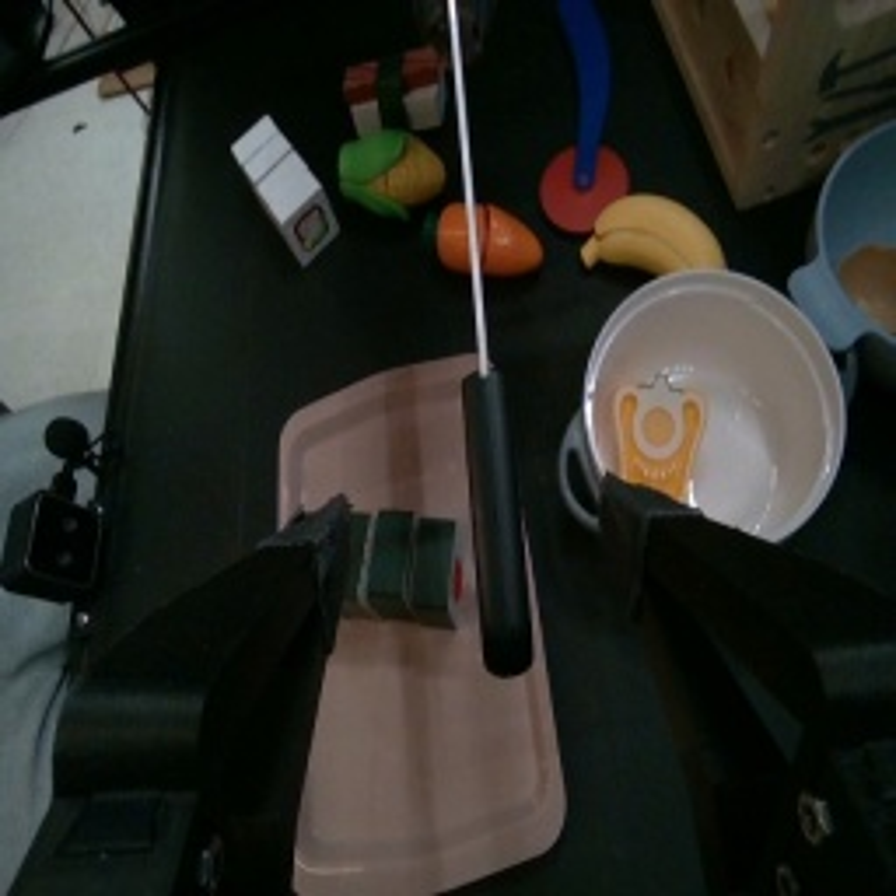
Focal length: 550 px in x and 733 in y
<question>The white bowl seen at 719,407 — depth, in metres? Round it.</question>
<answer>0.30 m</answer>
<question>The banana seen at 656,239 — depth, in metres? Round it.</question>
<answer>0.34 m</answer>
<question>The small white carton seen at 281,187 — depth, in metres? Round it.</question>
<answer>0.44 m</answer>
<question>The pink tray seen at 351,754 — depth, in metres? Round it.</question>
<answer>0.31 m</answer>
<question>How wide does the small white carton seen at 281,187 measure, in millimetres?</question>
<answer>42 mm</answer>
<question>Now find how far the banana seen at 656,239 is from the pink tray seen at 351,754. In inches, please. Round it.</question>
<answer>12 in</answer>
